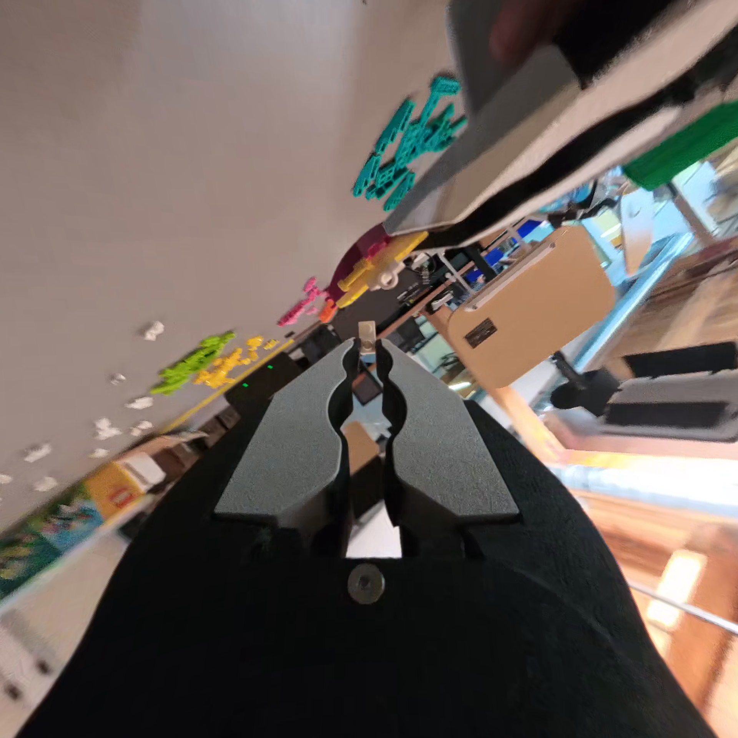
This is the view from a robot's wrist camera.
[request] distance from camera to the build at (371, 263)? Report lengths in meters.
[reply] ~0.125m
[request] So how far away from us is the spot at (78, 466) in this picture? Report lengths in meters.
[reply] ~0.329m
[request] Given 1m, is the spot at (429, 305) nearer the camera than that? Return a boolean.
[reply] False
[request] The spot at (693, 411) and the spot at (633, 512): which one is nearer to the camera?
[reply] The spot at (693, 411)
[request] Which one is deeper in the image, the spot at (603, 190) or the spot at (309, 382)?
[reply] The spot at (603, 190)
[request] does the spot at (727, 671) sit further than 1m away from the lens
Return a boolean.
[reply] True
